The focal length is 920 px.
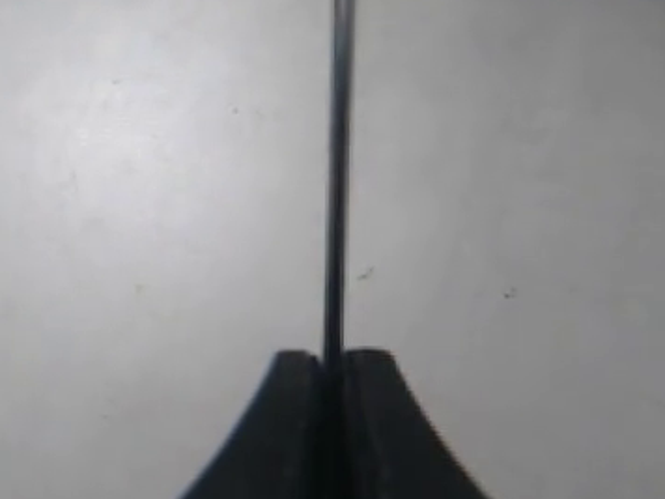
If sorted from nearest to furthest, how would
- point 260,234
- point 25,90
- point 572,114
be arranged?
point 572,114 < point 260,234 < point 25,90

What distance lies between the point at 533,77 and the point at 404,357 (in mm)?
79

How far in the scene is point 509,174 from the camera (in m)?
0.23

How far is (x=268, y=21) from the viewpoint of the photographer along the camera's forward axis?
0.28 m

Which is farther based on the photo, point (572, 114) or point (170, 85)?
point (170, 85)

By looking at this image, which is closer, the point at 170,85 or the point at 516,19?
the point at 516,19

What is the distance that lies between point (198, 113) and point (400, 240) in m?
0.08

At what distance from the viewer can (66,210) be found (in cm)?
30.2

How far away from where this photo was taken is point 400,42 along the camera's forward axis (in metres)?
0.25

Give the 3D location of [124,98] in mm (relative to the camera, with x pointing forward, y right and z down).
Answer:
(298, -68, -49)

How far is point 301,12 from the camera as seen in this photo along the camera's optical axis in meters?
0.27

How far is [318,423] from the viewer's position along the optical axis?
99 mm

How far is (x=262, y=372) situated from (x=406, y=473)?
0.17 meters

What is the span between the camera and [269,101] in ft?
0.89

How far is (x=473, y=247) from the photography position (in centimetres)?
23.4

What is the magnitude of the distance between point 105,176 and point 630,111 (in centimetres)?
16.4

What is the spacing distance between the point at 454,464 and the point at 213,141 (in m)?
0.20

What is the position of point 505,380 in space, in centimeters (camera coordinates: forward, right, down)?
(22.5, 4.2, 3.1)

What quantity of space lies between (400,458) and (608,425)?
136 mm

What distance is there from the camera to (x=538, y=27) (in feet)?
0.77

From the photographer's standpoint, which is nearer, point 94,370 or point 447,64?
point 447,64

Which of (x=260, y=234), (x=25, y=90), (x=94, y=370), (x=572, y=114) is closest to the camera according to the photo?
(x=572, y=114)

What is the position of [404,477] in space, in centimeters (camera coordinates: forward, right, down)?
(8.7, 0.7, 2.1)
